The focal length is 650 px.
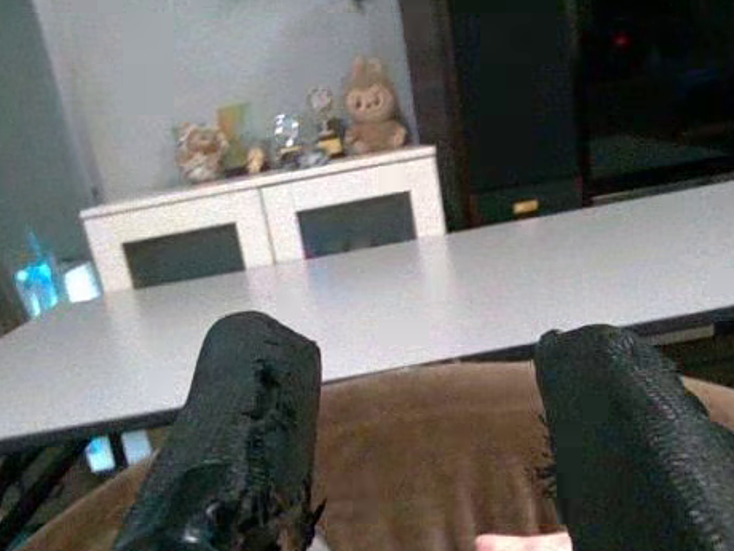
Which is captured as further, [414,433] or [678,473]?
[414,433]

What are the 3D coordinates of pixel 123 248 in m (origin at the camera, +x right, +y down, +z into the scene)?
(-0.469, -0.051, 1.253)

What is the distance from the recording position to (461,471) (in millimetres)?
542

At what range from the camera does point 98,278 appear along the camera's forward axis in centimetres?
126.6

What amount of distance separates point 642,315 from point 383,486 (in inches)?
12.98

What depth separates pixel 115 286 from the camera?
1263 millimetres

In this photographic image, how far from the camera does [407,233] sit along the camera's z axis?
1261 mm

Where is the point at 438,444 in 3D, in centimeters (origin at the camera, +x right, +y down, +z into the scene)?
(6.2, 14.7, 55.6)

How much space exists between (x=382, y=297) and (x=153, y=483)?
33.17 inches

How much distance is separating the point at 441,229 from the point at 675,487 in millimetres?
1204

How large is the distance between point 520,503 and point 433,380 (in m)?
0.14

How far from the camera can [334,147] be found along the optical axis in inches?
55.68

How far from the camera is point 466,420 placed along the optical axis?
0.57 m

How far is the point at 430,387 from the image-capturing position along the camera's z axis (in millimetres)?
601

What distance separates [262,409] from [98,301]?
4.069 feet

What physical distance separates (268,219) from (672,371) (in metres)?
1.20

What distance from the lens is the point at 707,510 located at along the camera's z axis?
0.06 meters

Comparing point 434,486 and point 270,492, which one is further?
point 434,486

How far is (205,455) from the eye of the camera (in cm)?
6.4

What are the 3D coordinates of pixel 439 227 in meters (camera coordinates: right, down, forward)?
(0.142, -0.092, 1.256)
